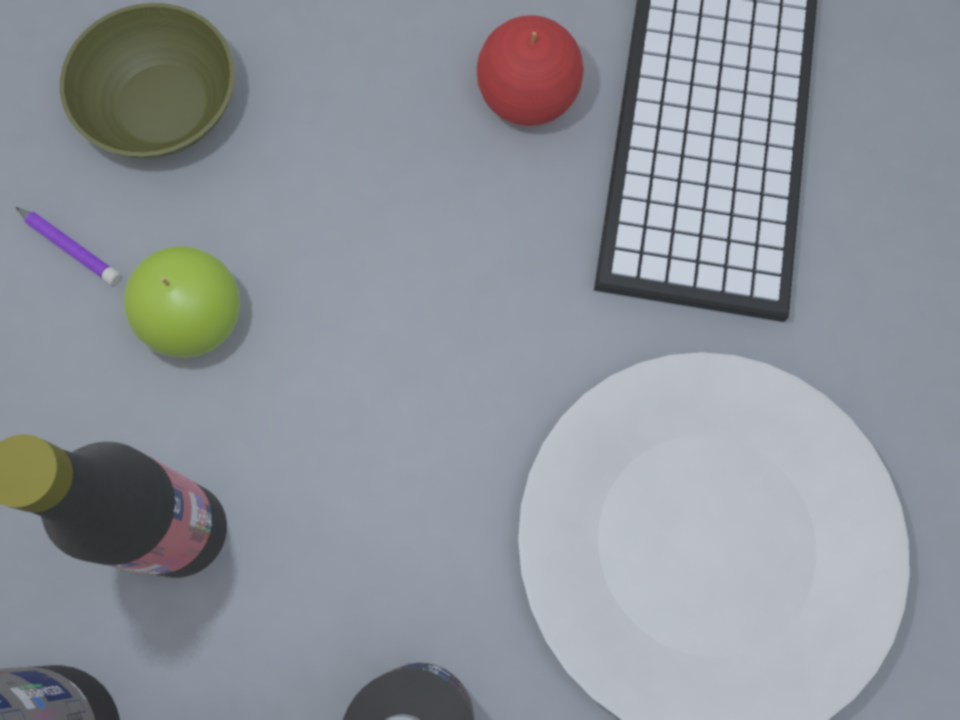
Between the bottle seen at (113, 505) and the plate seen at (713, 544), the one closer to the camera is the bottle.
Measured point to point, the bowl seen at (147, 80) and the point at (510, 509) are 39.9 cm apart.
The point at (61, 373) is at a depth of 64.7 cm.
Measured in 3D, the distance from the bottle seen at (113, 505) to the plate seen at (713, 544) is 36.0 cm.
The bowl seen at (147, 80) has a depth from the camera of 70.2 cm.
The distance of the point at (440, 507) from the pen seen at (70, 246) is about 30.5 cm.
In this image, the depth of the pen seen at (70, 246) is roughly 66.1 cm.
